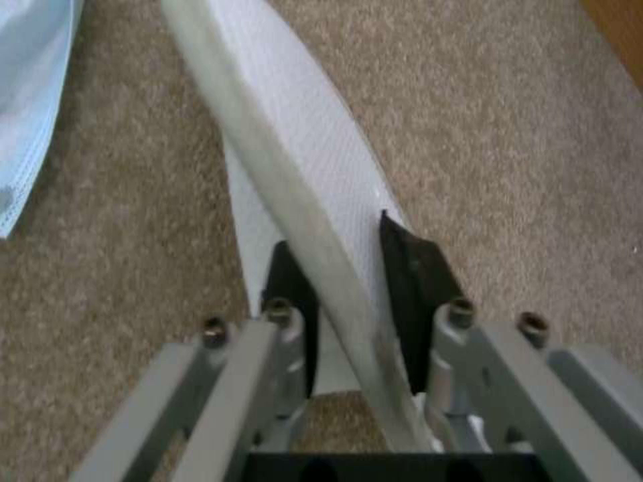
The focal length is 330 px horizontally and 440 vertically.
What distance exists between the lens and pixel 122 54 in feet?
0.429

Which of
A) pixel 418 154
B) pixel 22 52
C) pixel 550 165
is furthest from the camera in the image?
pixel 550 165

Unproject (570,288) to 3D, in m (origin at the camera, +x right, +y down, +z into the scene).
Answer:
(0.181, 0.026, 0.236)

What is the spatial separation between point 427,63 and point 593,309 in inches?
7.35

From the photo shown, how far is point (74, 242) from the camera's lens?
0.112m

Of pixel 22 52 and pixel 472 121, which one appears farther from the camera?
pixel 472 121

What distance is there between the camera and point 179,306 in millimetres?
123

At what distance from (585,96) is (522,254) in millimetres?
169

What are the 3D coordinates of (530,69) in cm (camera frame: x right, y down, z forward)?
(17.1, -10.7, 26.8)

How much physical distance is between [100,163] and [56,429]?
69mm

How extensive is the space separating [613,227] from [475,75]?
0.166 meters

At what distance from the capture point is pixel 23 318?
10.3 cm

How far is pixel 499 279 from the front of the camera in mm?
205

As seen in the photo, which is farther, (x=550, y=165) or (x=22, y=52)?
(x=550, y=165)

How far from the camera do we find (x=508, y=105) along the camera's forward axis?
246 millimetres

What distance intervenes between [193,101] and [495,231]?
0.188 meters

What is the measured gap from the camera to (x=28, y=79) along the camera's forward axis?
10.8 cm

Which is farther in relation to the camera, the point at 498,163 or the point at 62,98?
the point at 498,163

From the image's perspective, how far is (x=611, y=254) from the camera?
0.877ft

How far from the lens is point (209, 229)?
13.4 centimetres

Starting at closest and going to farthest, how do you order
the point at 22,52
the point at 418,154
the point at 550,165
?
the point at 22,52, the point at 418,154, the point at 550,165

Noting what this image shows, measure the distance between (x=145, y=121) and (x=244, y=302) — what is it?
68mm

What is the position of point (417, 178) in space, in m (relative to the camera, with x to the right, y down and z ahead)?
(0.055, -0.028, 0.191)
